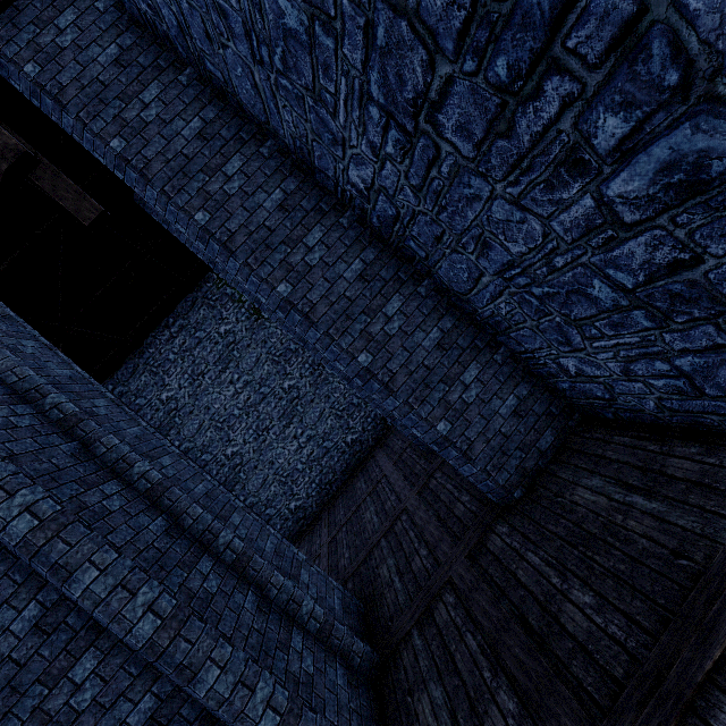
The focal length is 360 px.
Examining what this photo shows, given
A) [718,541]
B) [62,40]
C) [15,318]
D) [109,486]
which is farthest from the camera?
[15,318]

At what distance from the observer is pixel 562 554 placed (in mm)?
4023

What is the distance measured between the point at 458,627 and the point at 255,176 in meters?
6.54

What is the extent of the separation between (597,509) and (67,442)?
252 inches

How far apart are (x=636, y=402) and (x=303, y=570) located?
560 centimetres

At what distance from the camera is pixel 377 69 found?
285cm

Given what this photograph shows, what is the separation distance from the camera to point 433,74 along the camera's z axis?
2.53m

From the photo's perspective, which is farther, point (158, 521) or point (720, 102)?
point (158, 521)

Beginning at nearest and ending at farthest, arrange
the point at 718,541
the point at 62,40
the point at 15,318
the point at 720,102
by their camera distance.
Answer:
the point at 720,102
the point at 718,541
the point at 62,40
the point at 15,318

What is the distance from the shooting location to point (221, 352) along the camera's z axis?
49.0ft

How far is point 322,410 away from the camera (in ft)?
49.9

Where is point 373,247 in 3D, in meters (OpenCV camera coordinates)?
(0.16, -1.67, 5.26)

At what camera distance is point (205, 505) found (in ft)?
18.7

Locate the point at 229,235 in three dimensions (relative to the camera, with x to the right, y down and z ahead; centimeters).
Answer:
(-186, -178, 507)

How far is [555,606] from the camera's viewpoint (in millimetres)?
3656

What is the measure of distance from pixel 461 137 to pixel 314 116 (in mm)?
1976

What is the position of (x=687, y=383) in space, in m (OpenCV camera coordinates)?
(2.94, 0.19, 3.28)

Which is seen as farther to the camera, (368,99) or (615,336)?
(615,336)

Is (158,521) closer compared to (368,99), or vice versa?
(368,99)

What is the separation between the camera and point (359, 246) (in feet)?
17.2

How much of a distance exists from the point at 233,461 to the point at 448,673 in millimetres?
12341

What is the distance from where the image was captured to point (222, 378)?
1489cm

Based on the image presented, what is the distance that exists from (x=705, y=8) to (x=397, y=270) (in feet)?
12.9
